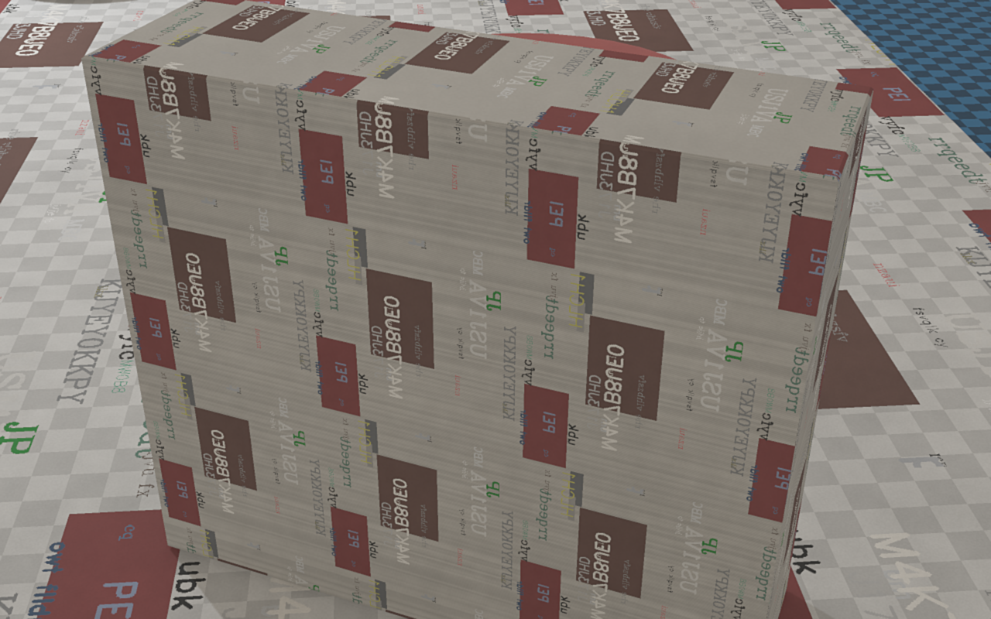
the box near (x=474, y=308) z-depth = 33.3 cm
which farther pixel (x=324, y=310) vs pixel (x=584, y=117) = pixel (x=324, y=310)
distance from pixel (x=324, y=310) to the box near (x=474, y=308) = 4.8 cm
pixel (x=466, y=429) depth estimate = 35.5 cm
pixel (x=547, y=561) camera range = 36.9 cm
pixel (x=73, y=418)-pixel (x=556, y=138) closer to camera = pixel (x=556, y=138)
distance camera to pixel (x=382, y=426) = 36.8 cm
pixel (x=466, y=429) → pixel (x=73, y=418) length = 21.7 cm
